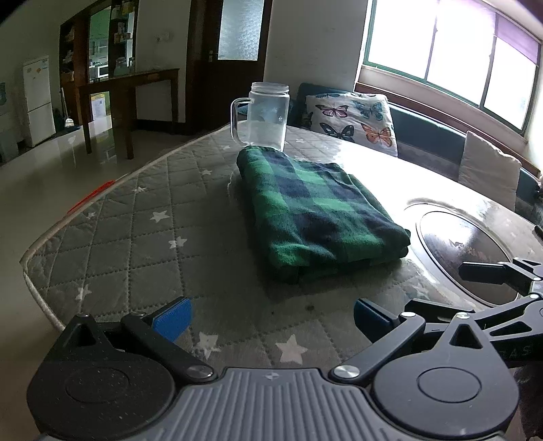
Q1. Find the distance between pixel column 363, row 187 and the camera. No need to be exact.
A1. About 14in

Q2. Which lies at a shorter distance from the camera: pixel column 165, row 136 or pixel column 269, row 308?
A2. Pixel column 269, row 308

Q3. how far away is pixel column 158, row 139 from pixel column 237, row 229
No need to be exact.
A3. About 103in

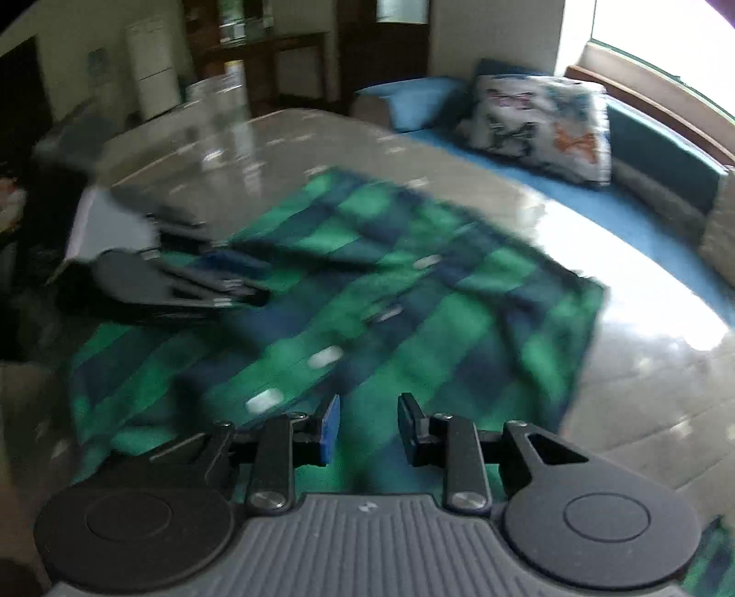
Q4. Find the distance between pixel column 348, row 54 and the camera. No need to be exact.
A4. About 80in

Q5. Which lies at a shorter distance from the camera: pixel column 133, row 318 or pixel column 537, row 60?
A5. Pixel column 133, row 318

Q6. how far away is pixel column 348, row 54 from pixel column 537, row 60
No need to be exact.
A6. About 57in

